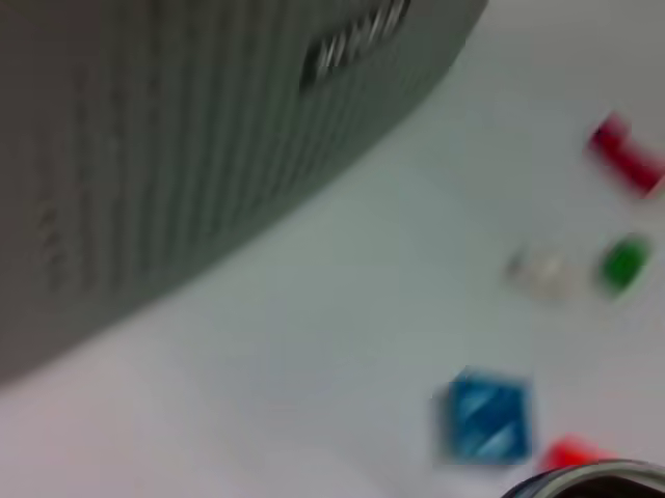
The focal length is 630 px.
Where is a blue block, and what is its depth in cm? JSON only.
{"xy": [488, 405], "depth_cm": 27.2}
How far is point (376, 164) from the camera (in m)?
0.34
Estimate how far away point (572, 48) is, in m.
0.45
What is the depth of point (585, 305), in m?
0.33
